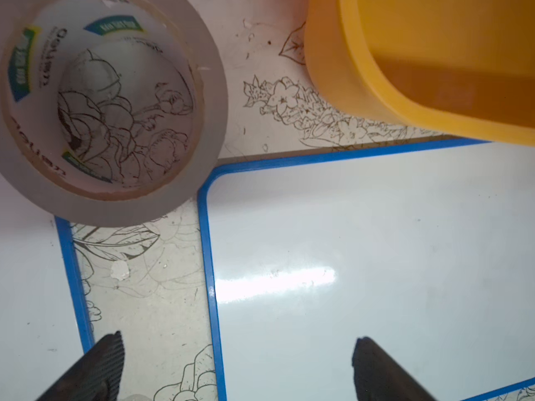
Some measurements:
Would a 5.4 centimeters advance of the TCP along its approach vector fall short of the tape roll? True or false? True.
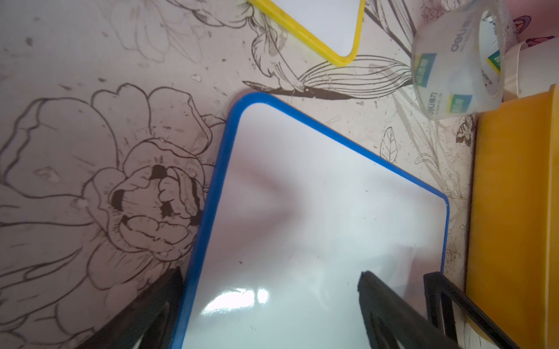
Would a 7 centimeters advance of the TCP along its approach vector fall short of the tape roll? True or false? True.
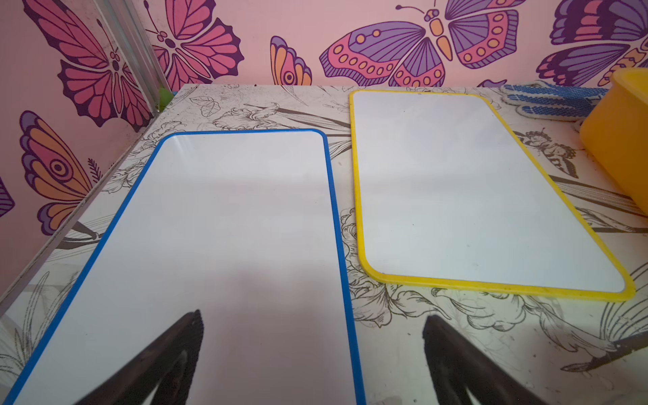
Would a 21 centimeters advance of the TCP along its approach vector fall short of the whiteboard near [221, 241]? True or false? False.
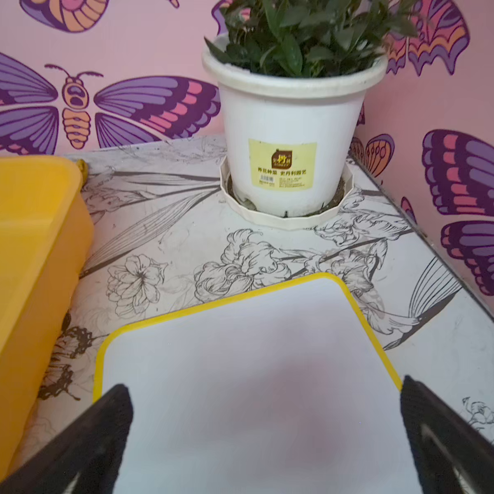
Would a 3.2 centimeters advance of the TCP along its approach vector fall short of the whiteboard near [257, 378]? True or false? True.
